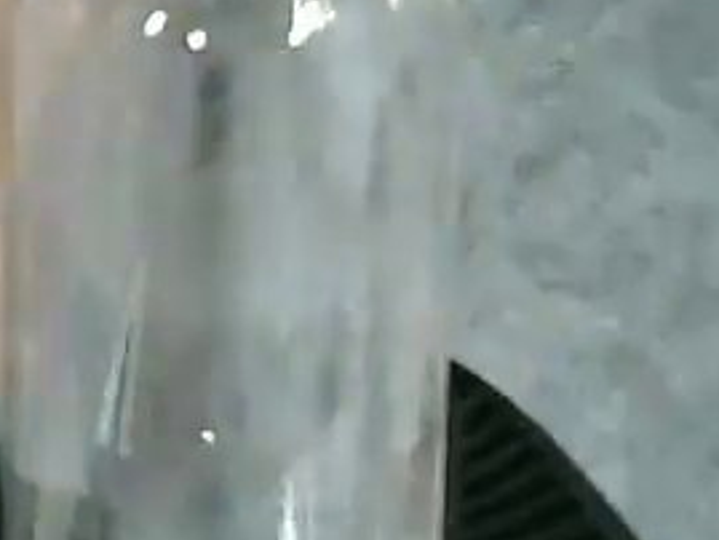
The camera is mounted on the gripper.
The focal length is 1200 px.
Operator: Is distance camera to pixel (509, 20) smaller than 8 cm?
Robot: nope
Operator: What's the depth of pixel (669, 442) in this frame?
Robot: I'd estimate 18.0 cm.
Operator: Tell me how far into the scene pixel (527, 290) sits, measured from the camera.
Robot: That's 18.0 cm.
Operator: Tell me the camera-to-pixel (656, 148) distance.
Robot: 17.8 cm.
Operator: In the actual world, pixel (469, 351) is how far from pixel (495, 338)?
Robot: It comes to 0.4 cm.
